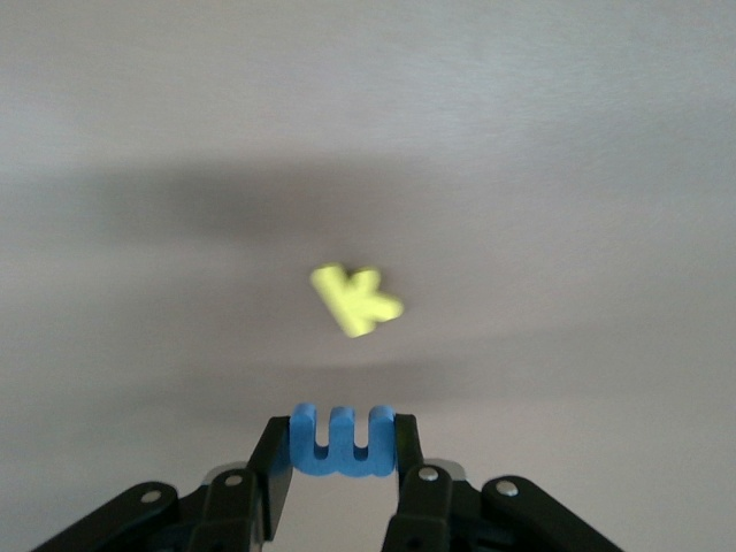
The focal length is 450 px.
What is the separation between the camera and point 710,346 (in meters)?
0.199

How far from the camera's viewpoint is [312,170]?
0.175 meters

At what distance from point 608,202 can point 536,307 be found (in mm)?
52

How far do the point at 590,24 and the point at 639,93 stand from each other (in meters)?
0.032

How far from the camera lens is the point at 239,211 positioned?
0.587ft

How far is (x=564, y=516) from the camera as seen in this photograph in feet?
0.319

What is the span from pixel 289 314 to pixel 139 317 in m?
0.065

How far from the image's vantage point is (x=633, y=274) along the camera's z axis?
0.189 metres

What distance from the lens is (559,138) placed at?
0.567 ft

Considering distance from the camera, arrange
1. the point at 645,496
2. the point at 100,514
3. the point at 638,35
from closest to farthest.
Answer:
the point at 100,514, the point at 638,35, the point at 645,496

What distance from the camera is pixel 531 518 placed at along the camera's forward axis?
9.7 centimetres

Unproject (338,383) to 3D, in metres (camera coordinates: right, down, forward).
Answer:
(-0.014, 0.048, 0.201)

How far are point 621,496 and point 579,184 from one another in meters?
0.160

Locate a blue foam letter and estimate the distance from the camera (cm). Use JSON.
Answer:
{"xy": [343, 443], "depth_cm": 14.6}

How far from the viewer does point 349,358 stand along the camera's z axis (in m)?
0.198

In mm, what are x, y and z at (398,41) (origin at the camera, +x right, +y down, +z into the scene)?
(10, -87, 162)

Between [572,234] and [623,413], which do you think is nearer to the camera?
[572,234]

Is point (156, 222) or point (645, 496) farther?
point (645, 496)
